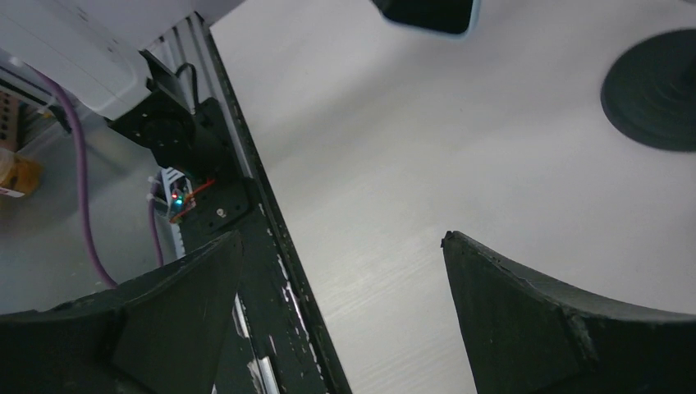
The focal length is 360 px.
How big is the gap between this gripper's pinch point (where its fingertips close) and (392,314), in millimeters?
201

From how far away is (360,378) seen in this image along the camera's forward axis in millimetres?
316

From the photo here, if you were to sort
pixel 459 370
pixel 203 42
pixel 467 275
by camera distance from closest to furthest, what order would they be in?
pixel 467 275, pixel 459 370, pixel 203 42

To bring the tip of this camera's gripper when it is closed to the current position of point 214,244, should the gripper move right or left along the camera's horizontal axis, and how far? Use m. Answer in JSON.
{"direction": "left", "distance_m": 0.044}

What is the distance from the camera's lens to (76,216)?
20.91 inches

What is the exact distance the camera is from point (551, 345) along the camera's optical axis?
72 mm

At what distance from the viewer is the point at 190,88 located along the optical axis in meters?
0.533

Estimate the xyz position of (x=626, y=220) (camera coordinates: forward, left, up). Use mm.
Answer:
(284, -227, -18)

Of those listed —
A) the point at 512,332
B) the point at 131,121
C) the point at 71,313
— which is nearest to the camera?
the point at 71,313

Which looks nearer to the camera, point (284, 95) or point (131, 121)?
point (131, 121)

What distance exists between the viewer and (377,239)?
0.354 m

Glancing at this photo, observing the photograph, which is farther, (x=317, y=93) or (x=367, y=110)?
(x=317, y=93)

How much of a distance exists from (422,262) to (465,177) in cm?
9.2

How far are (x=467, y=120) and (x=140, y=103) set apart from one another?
0.315 meters

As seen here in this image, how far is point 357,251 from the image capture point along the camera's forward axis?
357 millimetres

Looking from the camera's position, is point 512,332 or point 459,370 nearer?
point 512,332

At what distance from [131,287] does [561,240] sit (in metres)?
0.313

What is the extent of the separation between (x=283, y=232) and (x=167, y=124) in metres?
0.161

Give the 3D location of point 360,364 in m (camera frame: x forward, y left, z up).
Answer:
(0.320, -0.013, -0.151)

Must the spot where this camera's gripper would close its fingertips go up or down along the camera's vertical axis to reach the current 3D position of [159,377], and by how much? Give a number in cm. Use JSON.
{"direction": "down", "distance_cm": 2.6}

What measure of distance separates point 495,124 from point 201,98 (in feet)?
1.328

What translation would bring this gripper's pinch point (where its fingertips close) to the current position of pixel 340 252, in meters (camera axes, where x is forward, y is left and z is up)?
(0.213, 0.005, -0.038)

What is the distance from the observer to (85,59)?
0.916 ft

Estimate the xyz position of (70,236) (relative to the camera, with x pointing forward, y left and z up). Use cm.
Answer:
(52.1, 40.9, -5.7)

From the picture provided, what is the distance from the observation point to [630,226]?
28.2 centimetres

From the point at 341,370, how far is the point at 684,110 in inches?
14.16

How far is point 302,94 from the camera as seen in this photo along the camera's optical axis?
0.453 meters
